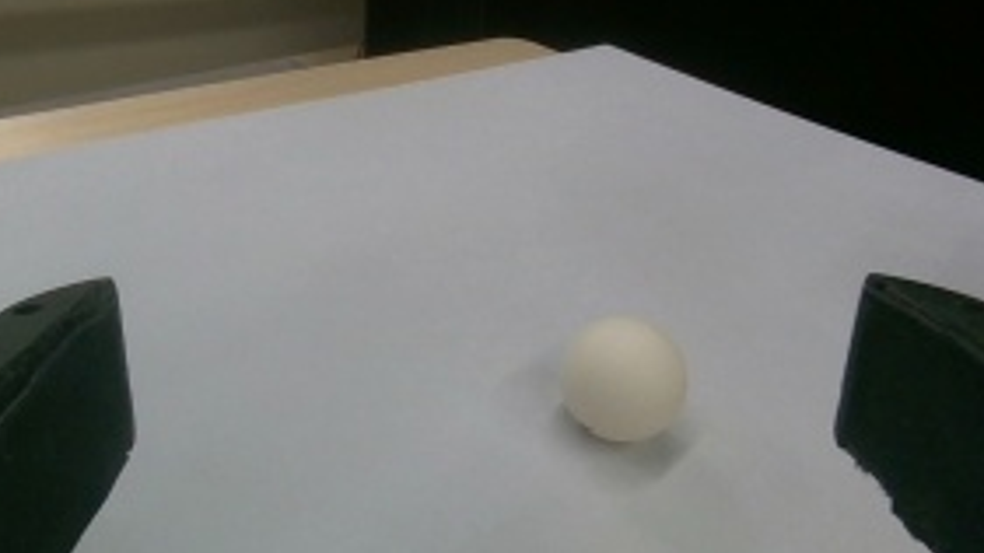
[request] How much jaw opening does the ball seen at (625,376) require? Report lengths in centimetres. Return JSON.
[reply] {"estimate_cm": 3.8}
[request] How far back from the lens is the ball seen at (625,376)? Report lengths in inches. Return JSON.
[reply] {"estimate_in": 9.0}
